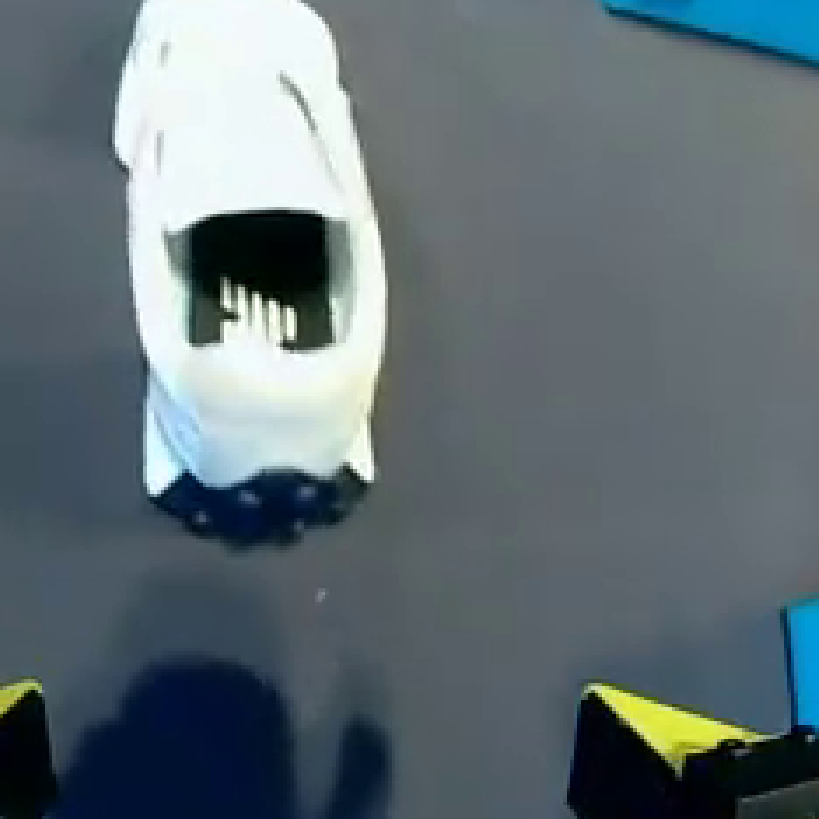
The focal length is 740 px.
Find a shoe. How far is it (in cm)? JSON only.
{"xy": [253, 236], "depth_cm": 29.8}
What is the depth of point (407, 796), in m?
0.282
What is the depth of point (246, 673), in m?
0.289
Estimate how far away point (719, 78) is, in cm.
43.0
